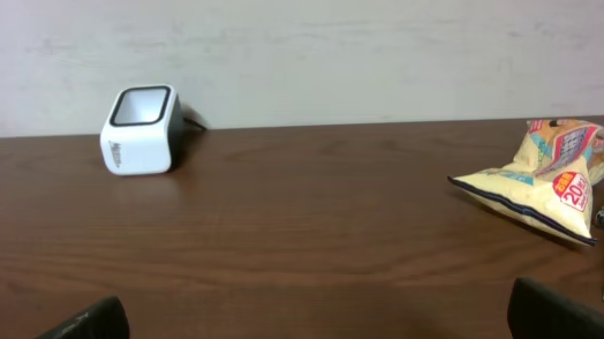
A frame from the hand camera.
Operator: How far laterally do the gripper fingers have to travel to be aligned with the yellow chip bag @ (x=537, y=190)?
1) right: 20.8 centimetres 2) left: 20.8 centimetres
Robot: 1)
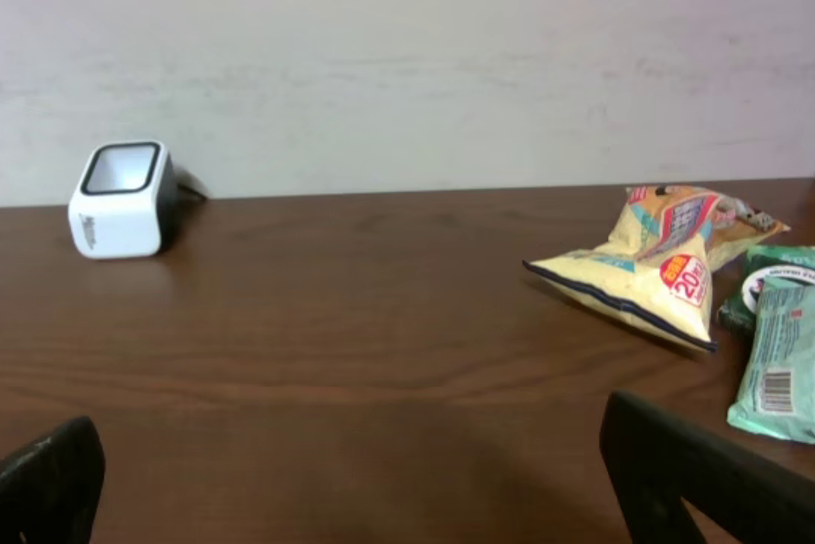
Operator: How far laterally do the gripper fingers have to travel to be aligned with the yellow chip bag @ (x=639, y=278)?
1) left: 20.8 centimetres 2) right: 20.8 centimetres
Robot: 2)
